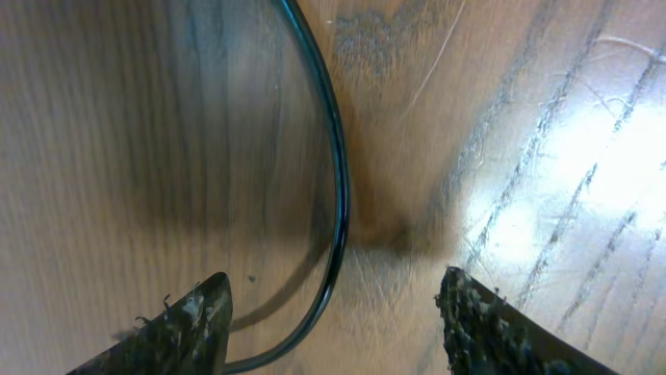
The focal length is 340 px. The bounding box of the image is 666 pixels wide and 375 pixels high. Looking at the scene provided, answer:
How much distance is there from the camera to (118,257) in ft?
0.469

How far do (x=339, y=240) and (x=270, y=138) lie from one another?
0.137 feet

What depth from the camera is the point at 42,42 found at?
11.8cm

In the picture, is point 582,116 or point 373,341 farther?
point 373,341

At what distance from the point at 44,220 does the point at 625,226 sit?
0.709 feet

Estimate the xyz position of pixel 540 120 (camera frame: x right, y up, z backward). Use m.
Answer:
(0.059, 0.018, -0.094)

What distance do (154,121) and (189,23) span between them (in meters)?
0.036

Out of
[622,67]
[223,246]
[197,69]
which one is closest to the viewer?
[622,67]

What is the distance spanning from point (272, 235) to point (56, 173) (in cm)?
9.3

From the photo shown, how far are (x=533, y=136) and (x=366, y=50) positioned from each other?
54 mm

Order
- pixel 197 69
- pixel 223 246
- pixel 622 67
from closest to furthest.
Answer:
pixel 622 67 → pixel 197 69 → pixel 223 246

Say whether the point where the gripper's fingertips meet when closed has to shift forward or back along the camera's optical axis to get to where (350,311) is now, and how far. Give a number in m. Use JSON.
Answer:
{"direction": "forward", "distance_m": 0.033}

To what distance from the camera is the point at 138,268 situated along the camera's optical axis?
0.467 feet

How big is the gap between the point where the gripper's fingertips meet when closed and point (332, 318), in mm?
39

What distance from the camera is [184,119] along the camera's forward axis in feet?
0.381

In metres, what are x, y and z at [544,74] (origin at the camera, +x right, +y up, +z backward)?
(0.058, 0.030, -0.091)

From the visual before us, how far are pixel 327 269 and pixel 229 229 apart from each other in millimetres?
39

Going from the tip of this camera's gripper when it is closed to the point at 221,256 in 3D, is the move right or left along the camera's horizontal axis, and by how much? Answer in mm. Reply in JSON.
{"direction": "left", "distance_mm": 42}

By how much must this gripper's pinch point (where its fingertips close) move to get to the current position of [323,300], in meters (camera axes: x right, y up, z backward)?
(-0.002, -0.008, -0.032)

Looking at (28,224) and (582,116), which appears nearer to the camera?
(582,116)

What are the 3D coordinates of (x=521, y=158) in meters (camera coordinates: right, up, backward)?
(0.056, 0.008, -0.099)

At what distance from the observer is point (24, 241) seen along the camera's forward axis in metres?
0.151

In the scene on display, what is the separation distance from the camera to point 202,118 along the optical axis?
11.5 centimetres

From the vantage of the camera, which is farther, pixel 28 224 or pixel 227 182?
pixel 28 224

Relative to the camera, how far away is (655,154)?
0.300 feet

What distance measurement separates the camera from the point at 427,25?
0.093 m

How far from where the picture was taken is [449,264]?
0.114 m
